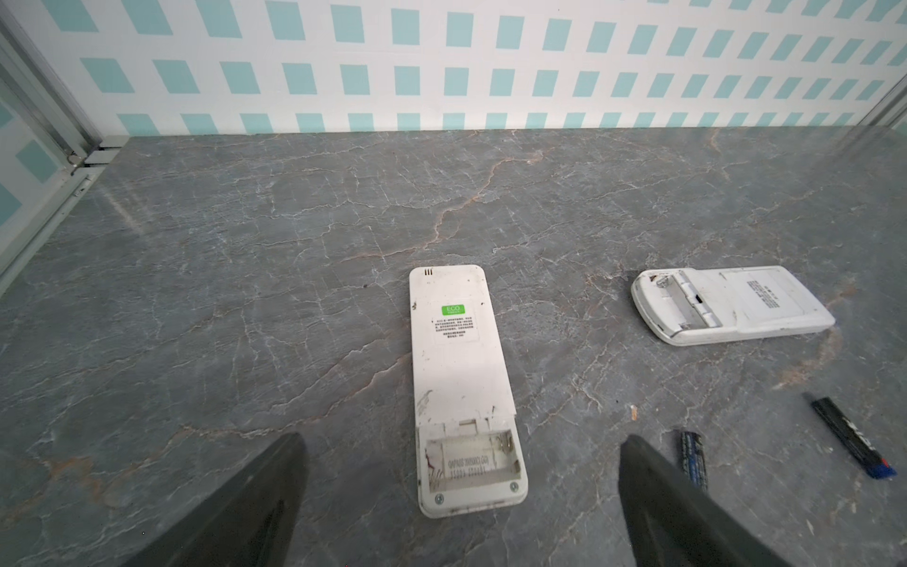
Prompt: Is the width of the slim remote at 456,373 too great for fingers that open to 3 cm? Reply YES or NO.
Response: YES

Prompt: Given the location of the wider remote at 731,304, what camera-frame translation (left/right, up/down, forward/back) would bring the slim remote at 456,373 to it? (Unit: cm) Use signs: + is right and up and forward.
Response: [20.4, 3.3, 5.3]

